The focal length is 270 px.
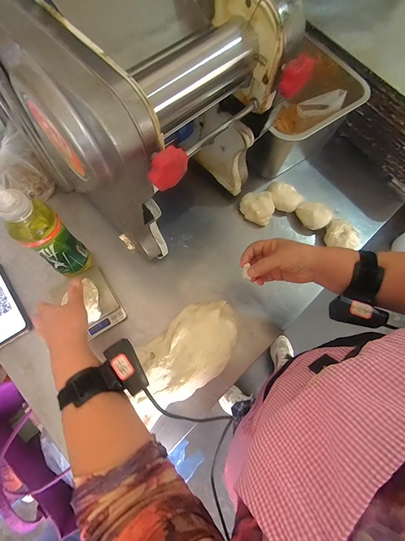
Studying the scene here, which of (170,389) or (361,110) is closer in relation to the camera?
(170,389)

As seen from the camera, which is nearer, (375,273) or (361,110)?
(375,273)

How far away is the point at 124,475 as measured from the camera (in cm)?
26.5

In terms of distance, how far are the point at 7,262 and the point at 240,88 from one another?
54.4 centimetres

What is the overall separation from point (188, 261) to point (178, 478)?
37.7cm

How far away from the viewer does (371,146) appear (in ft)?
2.163

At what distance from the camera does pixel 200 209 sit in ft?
2.059

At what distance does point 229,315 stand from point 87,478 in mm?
313

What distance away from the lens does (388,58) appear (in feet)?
2.750

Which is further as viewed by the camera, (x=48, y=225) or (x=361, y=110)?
(x=361, y=110)

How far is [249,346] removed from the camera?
57.7cm

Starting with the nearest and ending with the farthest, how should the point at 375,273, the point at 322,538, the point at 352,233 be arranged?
the point at 322,538, the point at 375,273, the point at 352,233

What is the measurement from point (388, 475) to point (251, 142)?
0.462 metres

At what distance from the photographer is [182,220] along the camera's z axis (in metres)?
0.607

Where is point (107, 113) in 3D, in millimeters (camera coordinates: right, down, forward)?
(-83, -137, 237)

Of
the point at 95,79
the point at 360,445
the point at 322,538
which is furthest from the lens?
the point at 95,79

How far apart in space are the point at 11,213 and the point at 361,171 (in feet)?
2.579

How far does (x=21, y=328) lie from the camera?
50.1cm

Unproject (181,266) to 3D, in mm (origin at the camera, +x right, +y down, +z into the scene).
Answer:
(-44, -10, 580)

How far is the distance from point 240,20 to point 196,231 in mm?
360

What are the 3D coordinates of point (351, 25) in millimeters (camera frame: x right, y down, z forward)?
(380, -626, 692)

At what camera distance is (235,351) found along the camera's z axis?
0.583 meters

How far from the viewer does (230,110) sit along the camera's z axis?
1.721 ft
